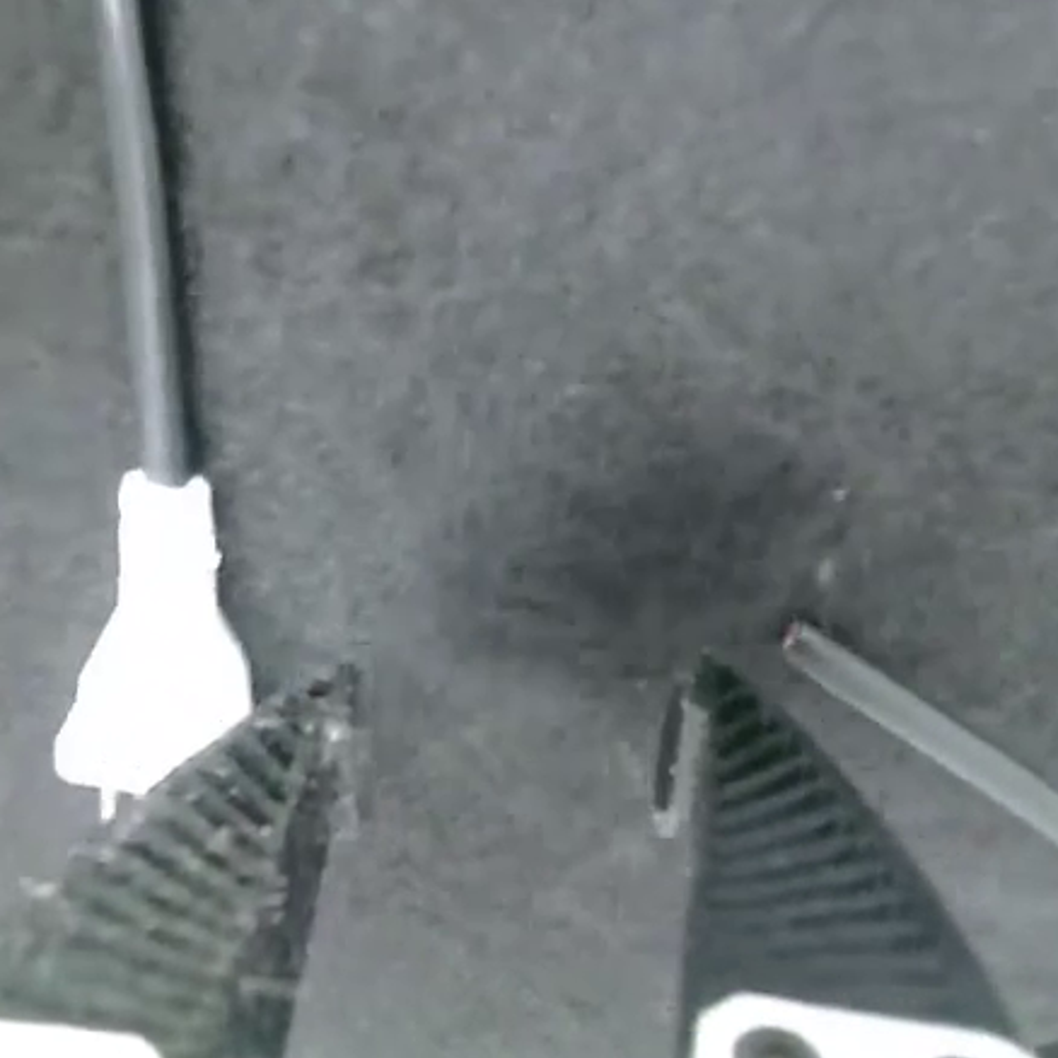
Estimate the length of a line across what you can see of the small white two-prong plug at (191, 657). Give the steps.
True size: about 1.8 cm
Edge pixels: (99, 633), (248, 672)
Size in the image = sqrt((248 - 99)^2 + (672 - 633)^2) = 154 px
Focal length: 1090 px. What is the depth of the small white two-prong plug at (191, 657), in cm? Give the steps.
Depth = focal length * true size / size in the image = 1090 * 1.8 / 154 = 12.7 cm
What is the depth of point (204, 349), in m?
0.11
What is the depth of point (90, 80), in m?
0.10
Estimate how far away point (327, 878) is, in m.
0.15
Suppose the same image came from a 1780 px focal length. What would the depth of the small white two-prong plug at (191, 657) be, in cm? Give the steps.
Depth = focal length * true size / size in the image = 1780 * 1.8 / 154 = 20.8 cm
